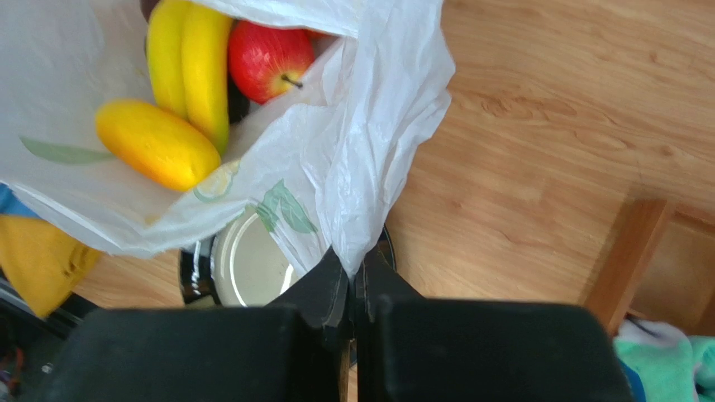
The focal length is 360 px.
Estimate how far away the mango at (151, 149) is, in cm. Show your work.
True size ≈ 5.5 cm
Edge pixels: (138, 171), (174, 114)
Size in pixels = √((174 - 138)² + (171 - 114)²) = 67 px
Depth = focal length × true size / size in pixels = 360 × 5.5 / 67 = 29.6 cm
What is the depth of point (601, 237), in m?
0.319
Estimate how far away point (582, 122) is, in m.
0.322
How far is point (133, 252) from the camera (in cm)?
25.1
